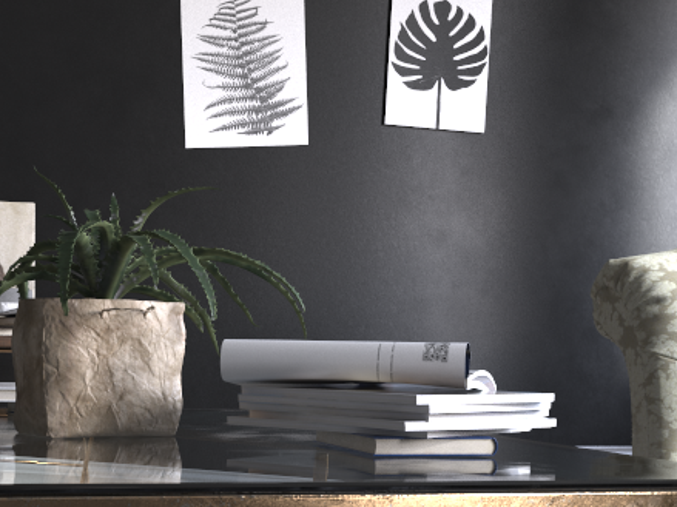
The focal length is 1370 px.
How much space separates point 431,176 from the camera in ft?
17.3

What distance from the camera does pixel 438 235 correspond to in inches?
207

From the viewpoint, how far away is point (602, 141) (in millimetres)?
5521

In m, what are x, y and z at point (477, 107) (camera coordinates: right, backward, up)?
(0.51, -5.33, 0.55)

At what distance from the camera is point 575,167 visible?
5.48 meters

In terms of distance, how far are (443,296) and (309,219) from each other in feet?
1.98

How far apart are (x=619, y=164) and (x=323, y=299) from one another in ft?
4.35

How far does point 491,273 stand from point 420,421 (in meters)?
3.73

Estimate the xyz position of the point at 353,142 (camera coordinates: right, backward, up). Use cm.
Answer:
(5, -516, 41)

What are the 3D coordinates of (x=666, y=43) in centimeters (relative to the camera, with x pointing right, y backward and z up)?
(127, -564, 81)

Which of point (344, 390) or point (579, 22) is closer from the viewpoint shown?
point (344, 390)

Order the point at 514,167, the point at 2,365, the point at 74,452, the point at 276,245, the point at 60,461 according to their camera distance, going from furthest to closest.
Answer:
the point at 514,167 > the point at 276,245 > the point at 2,365 > the point at 74,452 > the point at 60,461

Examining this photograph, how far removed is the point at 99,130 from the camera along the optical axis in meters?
4.83

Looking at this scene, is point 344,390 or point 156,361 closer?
point 344,390

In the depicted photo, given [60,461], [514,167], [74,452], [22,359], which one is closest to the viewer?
[60,461]

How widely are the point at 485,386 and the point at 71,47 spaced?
10.8 feet

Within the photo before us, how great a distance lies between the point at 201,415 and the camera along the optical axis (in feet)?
8.31

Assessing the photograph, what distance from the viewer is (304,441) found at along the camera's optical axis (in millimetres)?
1899

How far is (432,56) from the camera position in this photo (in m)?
5.27

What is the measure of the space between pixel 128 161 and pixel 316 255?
30.6 inches

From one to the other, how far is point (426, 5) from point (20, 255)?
6.07 ft

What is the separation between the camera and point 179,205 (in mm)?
4921

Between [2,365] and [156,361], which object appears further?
[2,365]
